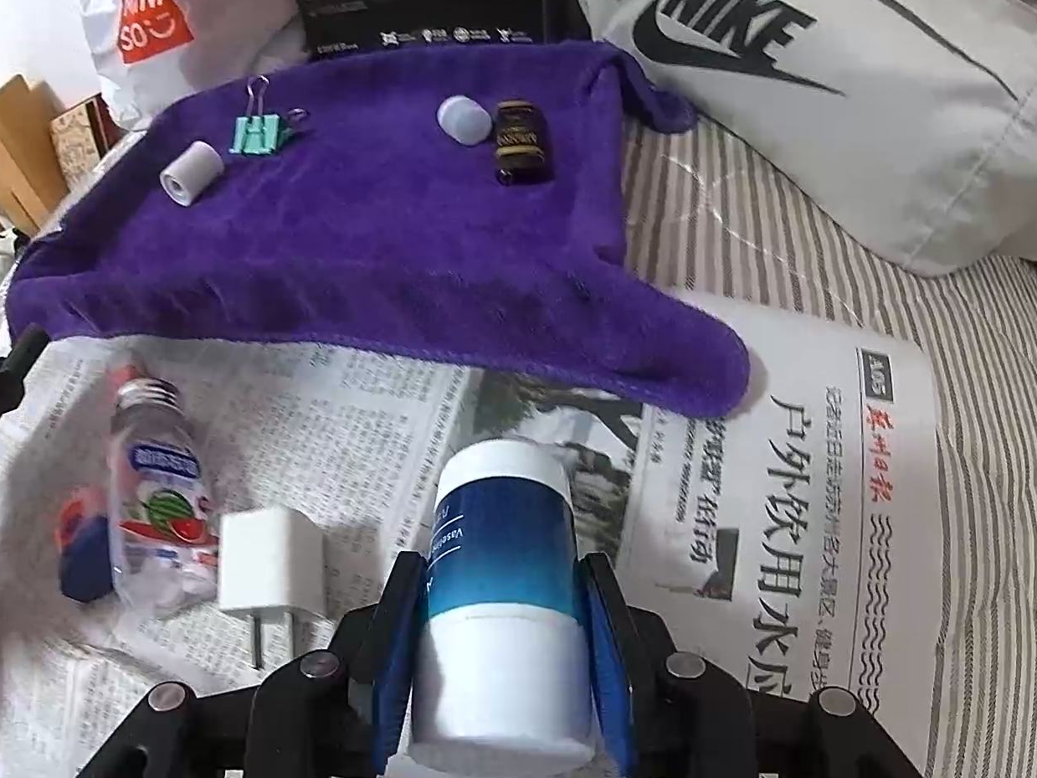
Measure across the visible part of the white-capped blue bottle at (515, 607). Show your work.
Physical size ~ 3.2 cm
Edges: (426, 605), (584, 610)
Size in the image = sqrt((584 - 426)**2 + (610 - 605)**2) = 158 px
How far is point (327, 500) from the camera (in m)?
0.161
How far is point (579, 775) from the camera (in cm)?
11.4
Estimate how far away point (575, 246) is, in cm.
15.3
